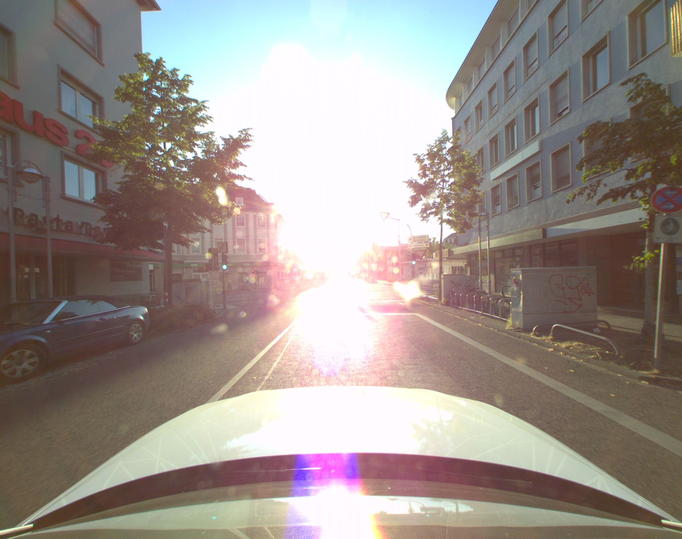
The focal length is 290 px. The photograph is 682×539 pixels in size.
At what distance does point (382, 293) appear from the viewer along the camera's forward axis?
82.8 ft

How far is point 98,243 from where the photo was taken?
12.0 meters

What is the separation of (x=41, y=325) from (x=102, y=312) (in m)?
1.46

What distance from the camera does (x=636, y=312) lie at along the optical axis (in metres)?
9.63

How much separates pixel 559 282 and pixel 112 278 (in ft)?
54.3

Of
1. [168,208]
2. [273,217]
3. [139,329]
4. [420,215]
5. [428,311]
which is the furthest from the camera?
[273,217]

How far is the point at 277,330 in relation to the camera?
28.1 ft

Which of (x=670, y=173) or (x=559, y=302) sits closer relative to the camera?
(x=670, y=173)

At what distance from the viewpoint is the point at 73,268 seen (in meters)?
10.8

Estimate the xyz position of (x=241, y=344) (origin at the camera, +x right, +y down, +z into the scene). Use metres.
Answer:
(-2.36, 1.75, 6.88)

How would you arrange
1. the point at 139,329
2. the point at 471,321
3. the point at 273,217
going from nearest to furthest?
the point at 139,329, the point at 471,321, the point at 273,217

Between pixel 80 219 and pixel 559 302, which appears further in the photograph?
pixel 80 219

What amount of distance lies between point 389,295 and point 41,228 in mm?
18857

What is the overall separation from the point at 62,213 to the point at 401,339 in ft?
41.3

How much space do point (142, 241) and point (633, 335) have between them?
14.1 m

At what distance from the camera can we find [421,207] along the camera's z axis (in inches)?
636

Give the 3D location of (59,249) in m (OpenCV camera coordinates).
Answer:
(-8.30, -0.57, 8.56)

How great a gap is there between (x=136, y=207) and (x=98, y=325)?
544cm

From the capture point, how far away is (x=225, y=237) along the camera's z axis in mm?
40277

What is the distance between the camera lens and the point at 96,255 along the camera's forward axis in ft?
31.7

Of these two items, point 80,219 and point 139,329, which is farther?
point 80,219

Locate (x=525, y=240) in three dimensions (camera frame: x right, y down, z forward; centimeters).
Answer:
(801, -125, 1292)

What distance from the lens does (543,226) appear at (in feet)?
46.7
